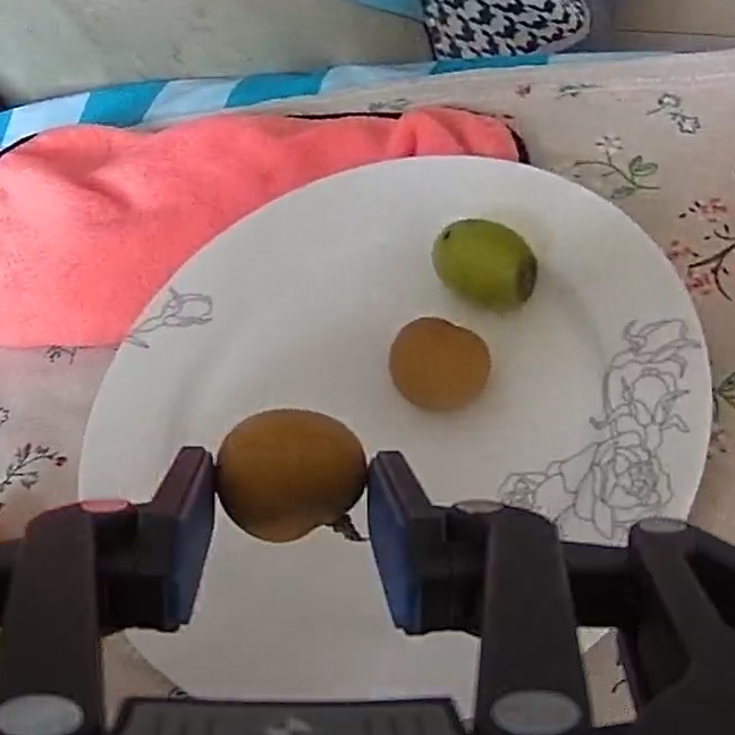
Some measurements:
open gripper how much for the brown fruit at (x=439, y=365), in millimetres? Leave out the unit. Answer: 31
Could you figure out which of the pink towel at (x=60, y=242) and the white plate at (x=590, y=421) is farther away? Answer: pink towel
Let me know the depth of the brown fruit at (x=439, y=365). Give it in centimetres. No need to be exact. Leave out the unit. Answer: 24
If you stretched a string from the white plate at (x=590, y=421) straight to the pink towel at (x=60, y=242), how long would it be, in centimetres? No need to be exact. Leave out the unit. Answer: 23
